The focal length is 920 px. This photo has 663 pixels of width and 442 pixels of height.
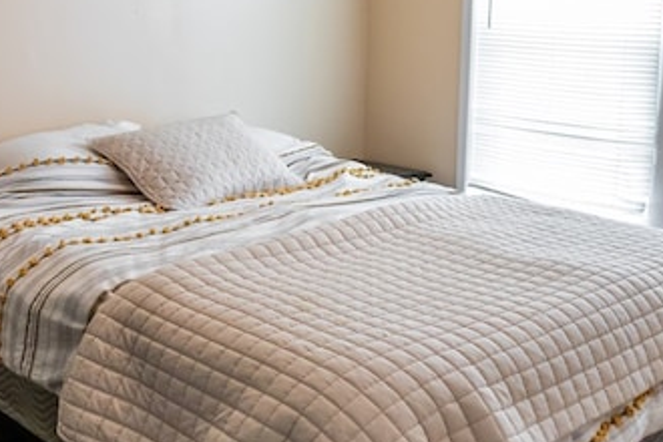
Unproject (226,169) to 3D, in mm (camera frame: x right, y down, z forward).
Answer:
(-331, -162, 2874)

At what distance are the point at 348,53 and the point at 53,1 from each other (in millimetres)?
1429

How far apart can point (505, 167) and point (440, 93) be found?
16.6 inches

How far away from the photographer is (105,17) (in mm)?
3157

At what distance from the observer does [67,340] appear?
6.79 ft

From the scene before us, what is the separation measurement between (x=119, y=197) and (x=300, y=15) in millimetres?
1388

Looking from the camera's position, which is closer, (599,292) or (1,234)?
(599,292)

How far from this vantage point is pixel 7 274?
2.25m

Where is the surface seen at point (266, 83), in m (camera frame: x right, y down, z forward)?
(-0.27, -0.56, 3.72)

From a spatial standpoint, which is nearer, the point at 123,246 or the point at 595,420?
the point at 595,420

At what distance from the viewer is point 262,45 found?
3.68 m

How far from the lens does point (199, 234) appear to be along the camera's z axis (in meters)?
2.42

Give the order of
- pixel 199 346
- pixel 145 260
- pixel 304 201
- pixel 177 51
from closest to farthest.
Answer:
pixel 199 346
pixel 145 260
pixel 304 201
pixel 177 51

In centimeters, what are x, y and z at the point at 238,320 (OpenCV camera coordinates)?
(-18, 19, 180)

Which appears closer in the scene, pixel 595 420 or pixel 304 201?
pixel 595 420

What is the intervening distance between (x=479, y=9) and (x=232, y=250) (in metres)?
1.96

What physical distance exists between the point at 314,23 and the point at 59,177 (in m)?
1.53

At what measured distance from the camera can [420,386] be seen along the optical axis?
1599 mm

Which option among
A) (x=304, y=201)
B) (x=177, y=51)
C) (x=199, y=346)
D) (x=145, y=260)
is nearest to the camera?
(x=199, y=346)

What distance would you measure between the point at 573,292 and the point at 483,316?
266 millimetres

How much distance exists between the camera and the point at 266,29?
3.68 metres

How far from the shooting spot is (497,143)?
3790 mm

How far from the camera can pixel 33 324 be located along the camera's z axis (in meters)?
2.13
